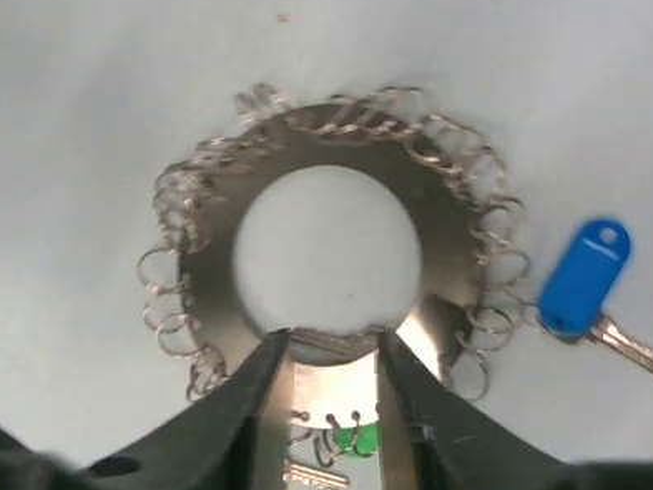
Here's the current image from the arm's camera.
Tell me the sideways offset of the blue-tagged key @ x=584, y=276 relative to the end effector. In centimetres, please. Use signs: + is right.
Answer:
+9.8
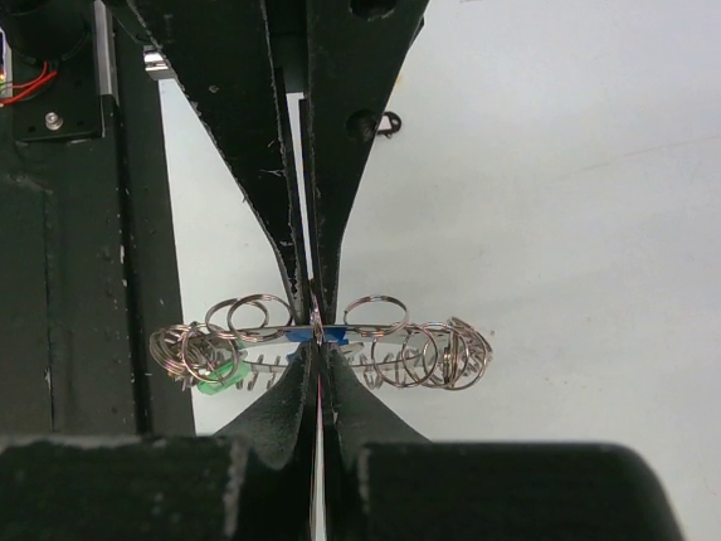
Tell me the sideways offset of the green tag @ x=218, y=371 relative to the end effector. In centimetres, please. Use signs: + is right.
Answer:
-4.0
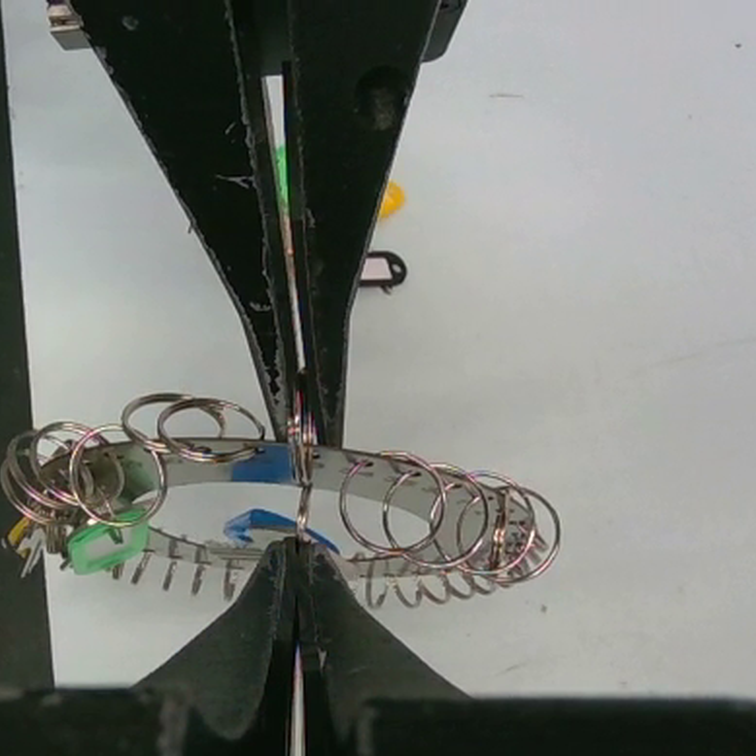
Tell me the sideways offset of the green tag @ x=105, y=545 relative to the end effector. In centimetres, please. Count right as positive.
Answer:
-5.5
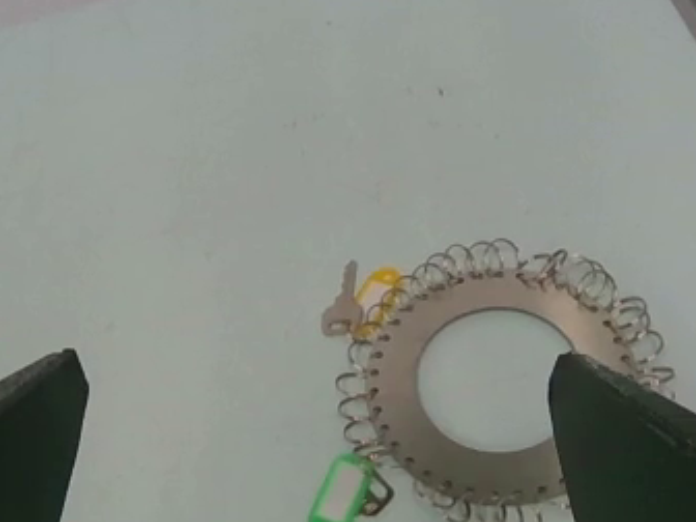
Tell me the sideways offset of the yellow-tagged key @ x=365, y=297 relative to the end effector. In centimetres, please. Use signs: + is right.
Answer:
+2.6
